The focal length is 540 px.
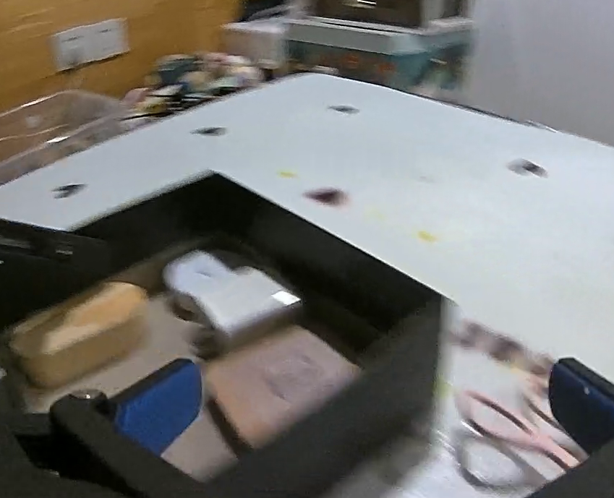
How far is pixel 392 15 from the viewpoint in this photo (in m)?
1.09

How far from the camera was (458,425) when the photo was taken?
0.26 metres

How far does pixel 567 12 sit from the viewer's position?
1.01 meters

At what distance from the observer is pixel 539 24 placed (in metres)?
1.07

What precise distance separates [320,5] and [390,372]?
1.19 metres

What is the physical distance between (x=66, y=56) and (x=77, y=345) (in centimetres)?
103.2

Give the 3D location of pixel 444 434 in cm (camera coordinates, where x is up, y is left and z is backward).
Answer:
(-9.5, -6.8, -25.6)

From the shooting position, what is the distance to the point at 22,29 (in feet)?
3.26

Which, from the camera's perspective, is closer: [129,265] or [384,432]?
[384,432]

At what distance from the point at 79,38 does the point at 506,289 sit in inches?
44.36

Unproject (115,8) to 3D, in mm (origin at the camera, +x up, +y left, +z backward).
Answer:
(558, 470, -1129)

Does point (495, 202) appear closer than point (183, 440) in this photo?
No

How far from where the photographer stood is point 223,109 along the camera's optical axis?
69.4cm

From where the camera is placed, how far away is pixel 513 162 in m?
0.51

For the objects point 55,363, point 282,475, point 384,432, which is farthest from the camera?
point 55,363

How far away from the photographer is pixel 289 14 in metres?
1.37

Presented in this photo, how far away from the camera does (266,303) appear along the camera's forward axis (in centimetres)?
30.5

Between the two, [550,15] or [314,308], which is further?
[550,15]

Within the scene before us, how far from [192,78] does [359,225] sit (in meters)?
0.87

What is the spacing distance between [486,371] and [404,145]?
0.32 m

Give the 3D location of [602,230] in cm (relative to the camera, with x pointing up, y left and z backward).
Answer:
(1.4, -24.2, -39.6)

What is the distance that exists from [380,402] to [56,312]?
21.2 centimetres

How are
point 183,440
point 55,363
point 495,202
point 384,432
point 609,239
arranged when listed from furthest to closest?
point 495,202, point 609,239, point 55,363, point 183,440, point 384,432
